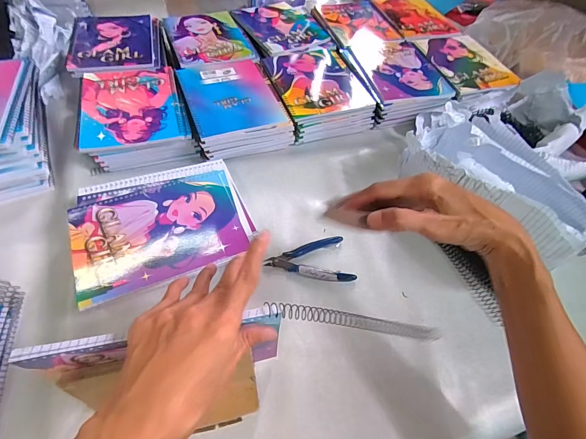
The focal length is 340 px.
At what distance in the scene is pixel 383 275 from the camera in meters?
0.483

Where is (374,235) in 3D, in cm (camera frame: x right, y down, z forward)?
(12.3, 2.4, 51.6)

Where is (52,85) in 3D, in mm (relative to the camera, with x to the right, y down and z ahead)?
(-464, -259, 660)

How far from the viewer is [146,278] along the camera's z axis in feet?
1.266

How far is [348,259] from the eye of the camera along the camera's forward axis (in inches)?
19.43

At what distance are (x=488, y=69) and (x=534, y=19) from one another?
0.154 m

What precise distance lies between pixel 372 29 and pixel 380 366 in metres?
0.732

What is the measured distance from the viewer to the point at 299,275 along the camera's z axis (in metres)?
0.471

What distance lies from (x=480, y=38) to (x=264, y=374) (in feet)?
2.980

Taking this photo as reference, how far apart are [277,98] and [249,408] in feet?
1.573

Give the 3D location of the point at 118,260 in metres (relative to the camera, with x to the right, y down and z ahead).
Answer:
(-0.203, 0.048, 0.397)

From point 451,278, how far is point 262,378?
0.294 metres

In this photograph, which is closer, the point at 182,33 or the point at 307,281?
the point at 307,281

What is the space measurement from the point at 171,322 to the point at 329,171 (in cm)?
41.7

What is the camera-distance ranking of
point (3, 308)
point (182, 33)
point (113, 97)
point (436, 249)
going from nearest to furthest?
point (3, 308) → point (436, 249) → point (113, 97) → point (182, 33)

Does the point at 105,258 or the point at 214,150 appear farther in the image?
the point at 214,150

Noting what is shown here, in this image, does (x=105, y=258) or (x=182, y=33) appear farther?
(x=182, y=33)

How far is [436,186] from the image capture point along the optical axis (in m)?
0.300

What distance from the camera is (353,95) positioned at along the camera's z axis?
626mm

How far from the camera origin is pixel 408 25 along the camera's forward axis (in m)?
0.820

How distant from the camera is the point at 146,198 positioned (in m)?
0.456

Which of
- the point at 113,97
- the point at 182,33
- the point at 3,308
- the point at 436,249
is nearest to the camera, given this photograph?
the point at 3,308

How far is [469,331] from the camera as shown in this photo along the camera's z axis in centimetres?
43.6
